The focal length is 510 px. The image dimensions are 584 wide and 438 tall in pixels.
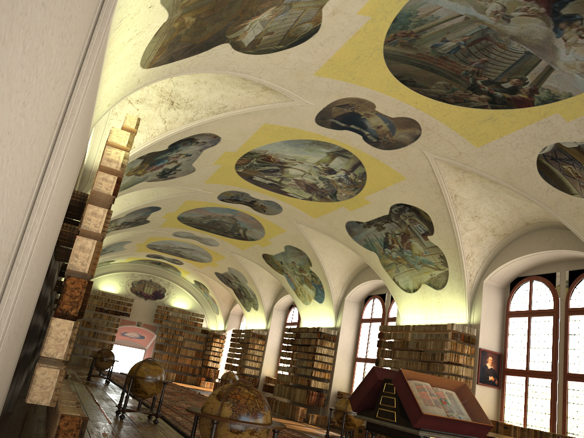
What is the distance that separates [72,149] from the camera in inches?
168

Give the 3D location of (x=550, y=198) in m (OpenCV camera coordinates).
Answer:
(5.79, -0.68, 11.31)

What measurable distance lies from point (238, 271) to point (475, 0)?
73.6 feet

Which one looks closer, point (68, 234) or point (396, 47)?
point (68, 234)

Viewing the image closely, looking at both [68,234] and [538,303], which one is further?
[538,303]

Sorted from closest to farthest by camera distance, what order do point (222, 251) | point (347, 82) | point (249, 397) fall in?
1. point (249, 397)
2. point (347, 82)
3. point (222, 251)

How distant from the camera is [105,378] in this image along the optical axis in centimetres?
2158

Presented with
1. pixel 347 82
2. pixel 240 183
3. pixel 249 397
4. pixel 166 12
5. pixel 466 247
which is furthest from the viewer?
pixel 240 183

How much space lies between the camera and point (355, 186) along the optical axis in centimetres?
1510

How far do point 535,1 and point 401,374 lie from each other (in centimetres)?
585

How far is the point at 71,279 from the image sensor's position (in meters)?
6.64

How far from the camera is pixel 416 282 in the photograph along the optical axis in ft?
54.7

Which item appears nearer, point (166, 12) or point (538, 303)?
point (166, 12)

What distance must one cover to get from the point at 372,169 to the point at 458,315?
208 inches

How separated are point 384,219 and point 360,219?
1018 millimetres

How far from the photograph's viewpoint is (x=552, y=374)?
1297 cm

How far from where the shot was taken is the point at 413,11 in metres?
7.92

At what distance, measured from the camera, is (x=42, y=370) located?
6314mm

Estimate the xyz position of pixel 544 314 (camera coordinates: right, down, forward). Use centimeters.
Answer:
(683, 231, 1365)

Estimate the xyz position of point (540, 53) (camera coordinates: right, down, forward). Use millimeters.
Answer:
(4192, -2950, 8514)

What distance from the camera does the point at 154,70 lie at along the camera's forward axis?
7079 mm

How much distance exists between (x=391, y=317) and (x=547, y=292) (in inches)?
274

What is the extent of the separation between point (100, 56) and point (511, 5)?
638cm
